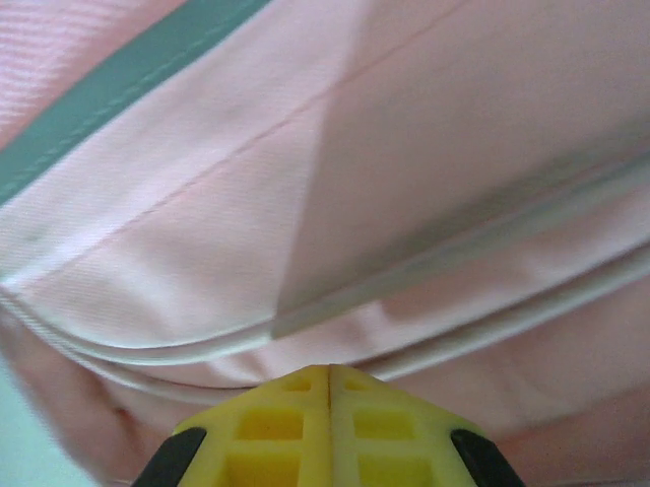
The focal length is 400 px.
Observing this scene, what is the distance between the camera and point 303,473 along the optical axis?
0.177 feet

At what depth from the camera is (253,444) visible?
6.0 cm

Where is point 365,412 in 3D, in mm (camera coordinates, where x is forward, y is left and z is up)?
(72, -8, -30)

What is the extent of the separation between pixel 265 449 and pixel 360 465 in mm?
14

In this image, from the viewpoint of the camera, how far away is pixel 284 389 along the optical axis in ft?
0.258

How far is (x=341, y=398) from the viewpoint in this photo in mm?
75

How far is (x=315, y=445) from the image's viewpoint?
6.0 cm

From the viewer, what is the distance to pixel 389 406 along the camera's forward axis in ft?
0.236

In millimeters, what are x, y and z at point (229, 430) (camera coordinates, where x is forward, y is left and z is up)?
(64, 15, -30)

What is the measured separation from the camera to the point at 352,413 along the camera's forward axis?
70mm

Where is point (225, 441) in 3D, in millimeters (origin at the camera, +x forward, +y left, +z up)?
(61, 15, -31)

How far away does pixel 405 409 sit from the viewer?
71 mm

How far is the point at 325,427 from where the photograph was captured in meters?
0.065
